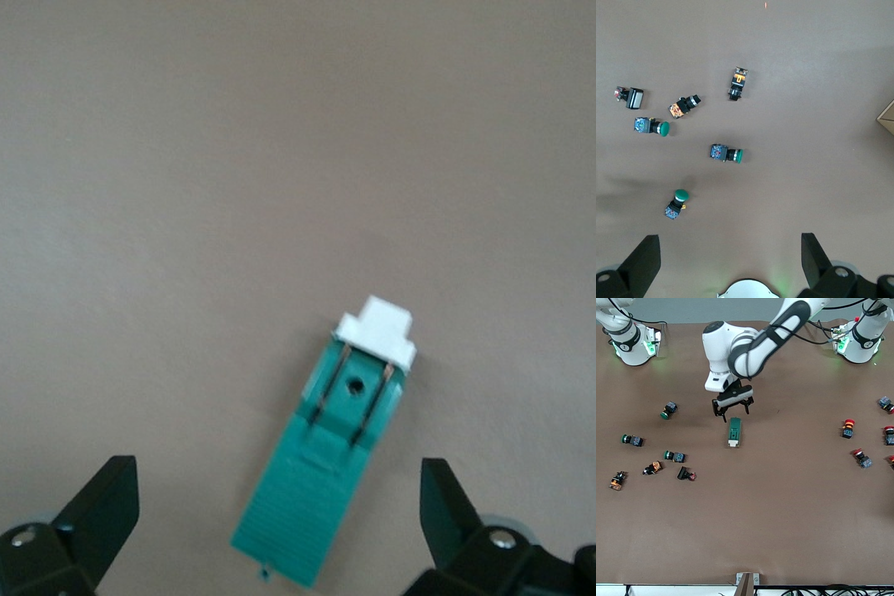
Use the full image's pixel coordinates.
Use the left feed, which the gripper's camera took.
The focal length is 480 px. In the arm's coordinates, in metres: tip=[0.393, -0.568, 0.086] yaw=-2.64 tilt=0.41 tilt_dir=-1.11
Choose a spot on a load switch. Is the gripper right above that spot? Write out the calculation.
Load switch: at (329, 470)
Where the gripper would land: (285, 479)
Gap right in the image ≈ 0.022 m
Gap up in the image ≈ 0.004 m
Image right, in the arm's axes = (cos(yaw), sin(yaw)) = (cos(-2.64), sin(-2.64)) = (-0.877, -0.481)
Image up, in the arm's axes = (-sin(yaw), cos(yaw)) = (0.481, -0.877)
Move = gap right * image right + gap up * image up = 0.022 * (-0.877, -0.481) + 0.004 * (0.481, -0.877) = (-0.017, -0.014) m
Target = tip + move = (0.393, -0.568) + (-0.017, -0.014) = (0.376, -0.582) m
Length of the move = sqrt((-0.017)^2 + (-0.014)^2) = 0.022 m
Lined up (within 0.02 m)? 0.022 >= 0.02, so no
